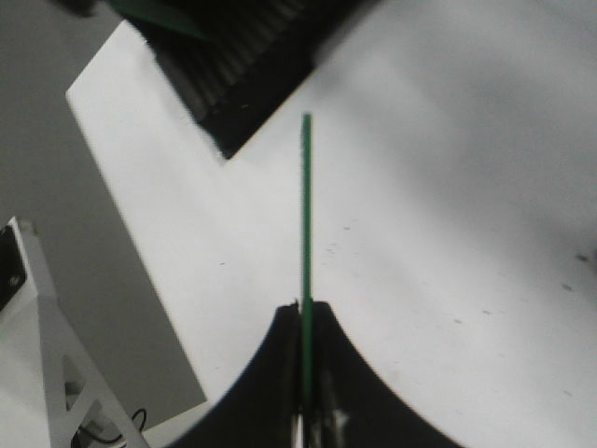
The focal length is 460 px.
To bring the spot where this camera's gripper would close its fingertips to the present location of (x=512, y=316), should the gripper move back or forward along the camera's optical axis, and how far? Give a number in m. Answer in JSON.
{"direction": "forward", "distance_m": 0.103}

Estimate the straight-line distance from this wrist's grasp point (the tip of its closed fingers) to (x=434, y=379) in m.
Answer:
0.140

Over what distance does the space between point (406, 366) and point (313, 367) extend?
6.41 inches

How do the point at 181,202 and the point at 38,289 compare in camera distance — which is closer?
the point at 181,202

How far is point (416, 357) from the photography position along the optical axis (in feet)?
0.775

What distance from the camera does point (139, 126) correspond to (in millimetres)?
418

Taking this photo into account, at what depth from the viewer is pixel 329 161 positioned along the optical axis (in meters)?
0.299

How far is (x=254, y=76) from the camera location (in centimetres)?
31.7

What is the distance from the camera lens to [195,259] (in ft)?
1.100

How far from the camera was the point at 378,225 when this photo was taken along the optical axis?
0.880 ft

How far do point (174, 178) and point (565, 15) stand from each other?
284mm

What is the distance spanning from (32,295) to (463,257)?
0.385 m

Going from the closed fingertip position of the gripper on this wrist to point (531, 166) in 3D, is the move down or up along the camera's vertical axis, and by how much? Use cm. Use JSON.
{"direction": "up", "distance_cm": 5.6}

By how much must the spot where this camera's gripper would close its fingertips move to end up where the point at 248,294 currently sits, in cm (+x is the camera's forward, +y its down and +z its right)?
(18.5, 2.1, -3.4)

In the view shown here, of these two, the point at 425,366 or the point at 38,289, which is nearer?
the point at 425,366

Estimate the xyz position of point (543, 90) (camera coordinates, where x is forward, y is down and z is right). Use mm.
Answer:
(243, -65, 130)

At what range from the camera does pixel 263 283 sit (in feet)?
0.979

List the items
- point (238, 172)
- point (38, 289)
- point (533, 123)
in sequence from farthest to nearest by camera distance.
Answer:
point (38, 289) → point (238, 172) → point (533, 123)

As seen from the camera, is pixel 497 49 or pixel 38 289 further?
pixel 38 289

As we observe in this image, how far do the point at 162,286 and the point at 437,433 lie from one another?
306mm

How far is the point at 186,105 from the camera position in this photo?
337mm

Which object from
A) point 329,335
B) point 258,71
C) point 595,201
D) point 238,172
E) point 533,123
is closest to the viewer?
point 329,335

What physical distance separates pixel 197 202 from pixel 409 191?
16.6 centimetres

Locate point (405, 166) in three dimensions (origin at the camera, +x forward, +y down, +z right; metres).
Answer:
(0.270, -0.027, 0.064)

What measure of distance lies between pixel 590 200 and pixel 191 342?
0.817ft

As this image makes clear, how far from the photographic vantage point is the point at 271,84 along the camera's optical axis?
0.328m

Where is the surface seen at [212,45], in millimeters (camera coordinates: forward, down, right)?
(347, -126, -63)
